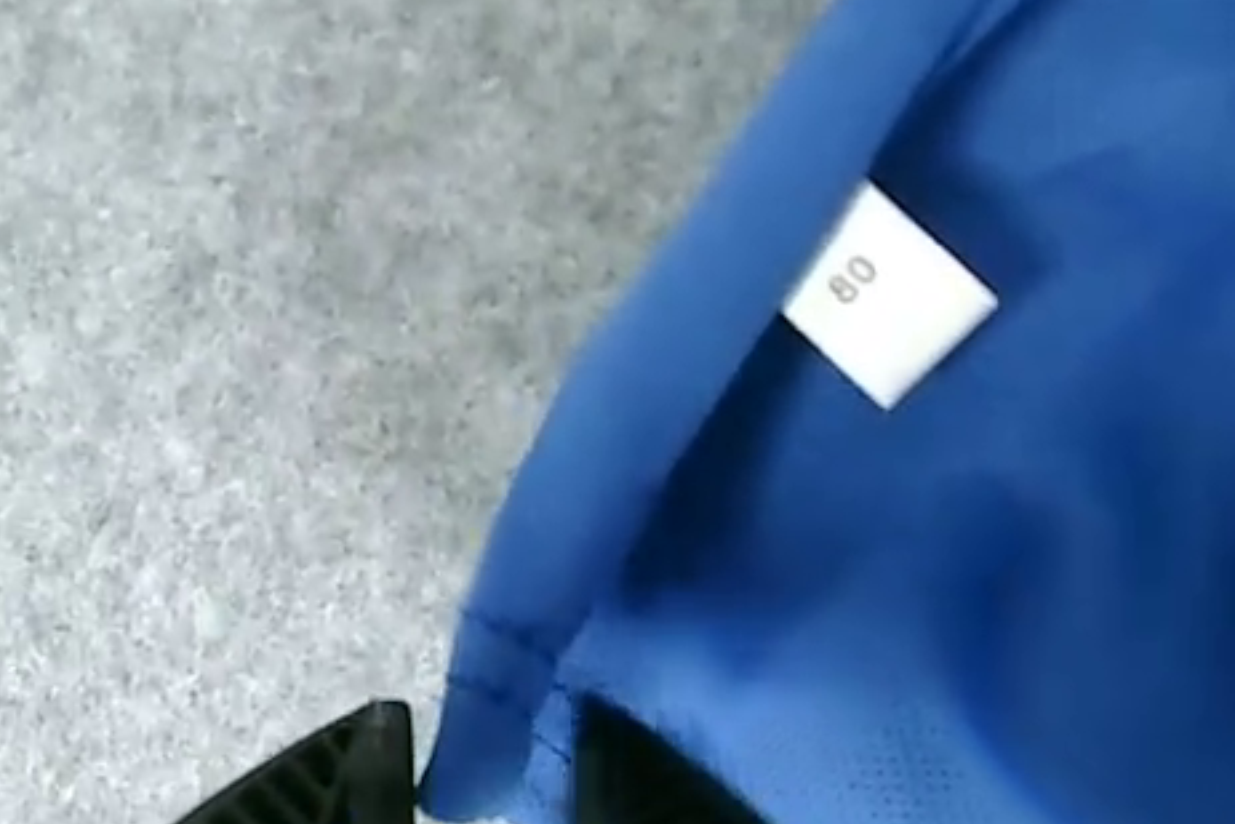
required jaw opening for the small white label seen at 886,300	1.6 cm
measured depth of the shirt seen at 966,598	12.3 cm
